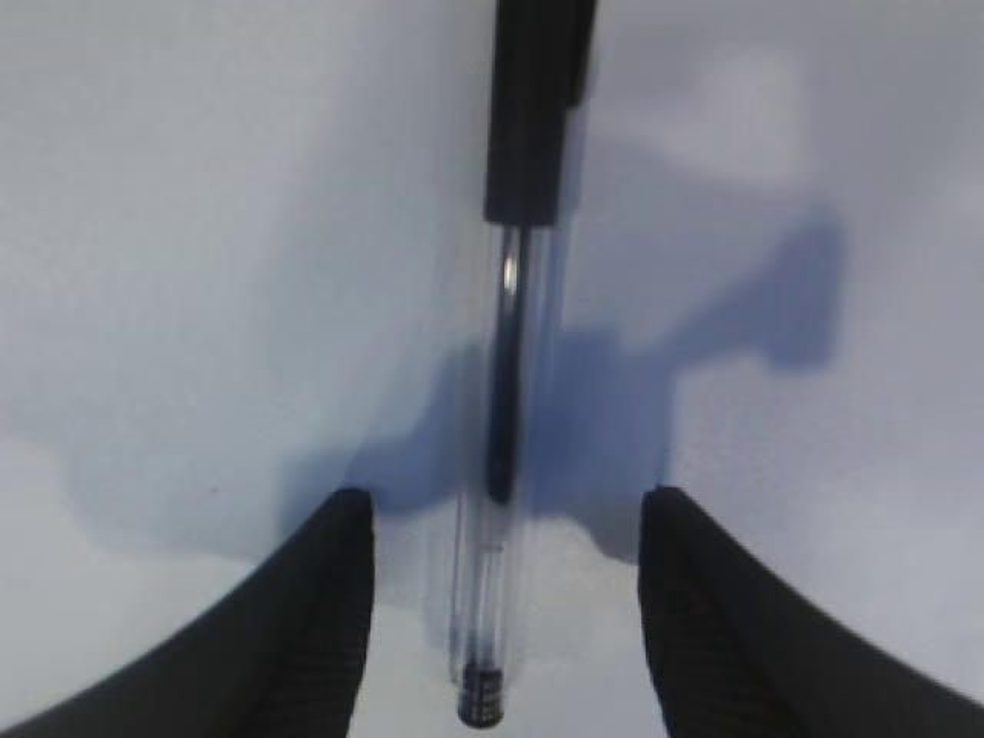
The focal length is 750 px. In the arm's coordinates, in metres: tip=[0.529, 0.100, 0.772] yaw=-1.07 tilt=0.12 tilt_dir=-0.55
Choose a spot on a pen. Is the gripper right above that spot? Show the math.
Pen: at (508, 386)
Spot straight below the gripper: (507, 543)
Error right in the picture: about -0.001 m
Error up in the picture: about 0.027 m
Picture right, in the arm's axes = (cos(yaw), sin(yaw)) = (cos(-1.07), sin(-1.07)) = (0.480, -0.877)
Picture up, in the arm's axes = (-sin(yaw), cos(yaw)) = (0.877, 0.480)
Move = error right * picture right + error up * picture up = -0.001 * (0.480, -0.877) + 0.027 * (0.877, 0.480) = (0.023, 0.014) m
Target = tip + move = (0.529, 0.100) + (0.023, 0.014) = (0.552, 0.114) m
Length of the move = sqrt(0.023^2 + 0.014^2) = 0.027 m
Lined up (within 0.02 m)? 0.027 >= 0.02, so no
